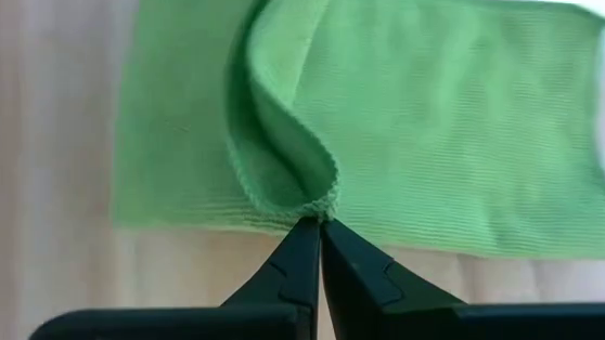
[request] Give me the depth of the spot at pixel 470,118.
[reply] about 203 millimeters
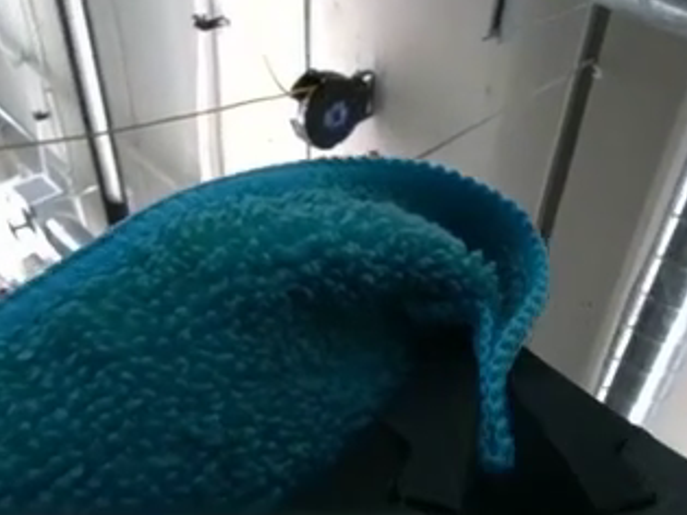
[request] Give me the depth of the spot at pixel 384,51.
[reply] about 2304 millimeters
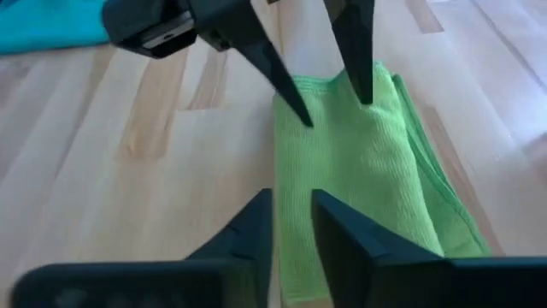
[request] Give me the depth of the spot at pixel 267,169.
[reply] about 207 millimeters
